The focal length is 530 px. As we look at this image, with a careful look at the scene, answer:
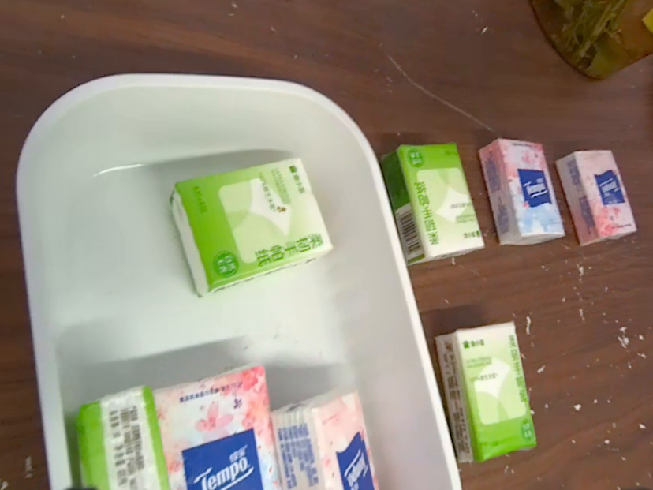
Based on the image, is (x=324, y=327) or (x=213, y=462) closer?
(x=213, y=462)

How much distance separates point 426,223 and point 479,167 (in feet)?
0.338

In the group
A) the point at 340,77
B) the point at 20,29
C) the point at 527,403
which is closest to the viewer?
the point at 20,29

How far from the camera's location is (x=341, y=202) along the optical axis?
30.1 cm

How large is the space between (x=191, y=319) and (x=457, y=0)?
34.4cm

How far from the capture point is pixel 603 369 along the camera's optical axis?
0.429 meters

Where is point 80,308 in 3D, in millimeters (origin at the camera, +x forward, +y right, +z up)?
(263, -114, -27)

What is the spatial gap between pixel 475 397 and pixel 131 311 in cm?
20.3

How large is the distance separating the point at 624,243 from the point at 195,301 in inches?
15.83

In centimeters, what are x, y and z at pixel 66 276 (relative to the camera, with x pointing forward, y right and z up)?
(26.3, -12.1, -1.3)

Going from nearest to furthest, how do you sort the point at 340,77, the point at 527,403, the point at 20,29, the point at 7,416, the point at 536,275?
the point at 7,416 → the point at 20,29 → the point at 527,403 → the point at 340,77 → the point at 536,275

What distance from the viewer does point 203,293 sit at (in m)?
0.277

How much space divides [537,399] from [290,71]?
0.279m

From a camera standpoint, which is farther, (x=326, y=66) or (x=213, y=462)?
(x=326, y=66)

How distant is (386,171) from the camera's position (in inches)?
14.18

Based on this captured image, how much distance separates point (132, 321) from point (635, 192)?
18.87 inches

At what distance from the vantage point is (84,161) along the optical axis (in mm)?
267

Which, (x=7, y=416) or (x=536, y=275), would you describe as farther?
(x=536, y=275)

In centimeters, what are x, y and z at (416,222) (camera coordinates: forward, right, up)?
(34.4, 6.0, 1.4)

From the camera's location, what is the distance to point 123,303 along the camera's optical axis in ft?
0.891

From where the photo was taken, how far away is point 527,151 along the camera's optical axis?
402mm

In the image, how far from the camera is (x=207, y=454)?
0.246 metres

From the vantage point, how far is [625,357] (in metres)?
0.445
